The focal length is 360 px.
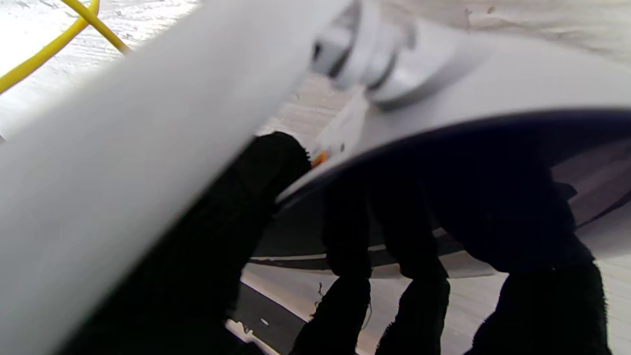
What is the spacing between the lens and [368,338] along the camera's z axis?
35.3cm

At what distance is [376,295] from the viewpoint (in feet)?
0.952

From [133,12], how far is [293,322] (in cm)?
36.4

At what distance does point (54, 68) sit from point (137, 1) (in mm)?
184

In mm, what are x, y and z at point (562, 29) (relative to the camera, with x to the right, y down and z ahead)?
(74, -45, 101)

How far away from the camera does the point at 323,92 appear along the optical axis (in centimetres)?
17.3

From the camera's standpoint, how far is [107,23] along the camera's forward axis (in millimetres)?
241

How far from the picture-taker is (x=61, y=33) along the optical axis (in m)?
0.284

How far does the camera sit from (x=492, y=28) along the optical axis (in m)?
0.112

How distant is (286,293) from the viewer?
1.376 ft

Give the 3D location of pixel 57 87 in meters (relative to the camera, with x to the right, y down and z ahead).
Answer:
(-0.243, -0.085, 0.364)

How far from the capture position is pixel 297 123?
195 mm

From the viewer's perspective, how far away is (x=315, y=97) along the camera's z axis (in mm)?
178

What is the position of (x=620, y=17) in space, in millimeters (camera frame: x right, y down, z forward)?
(84, -44, 91)
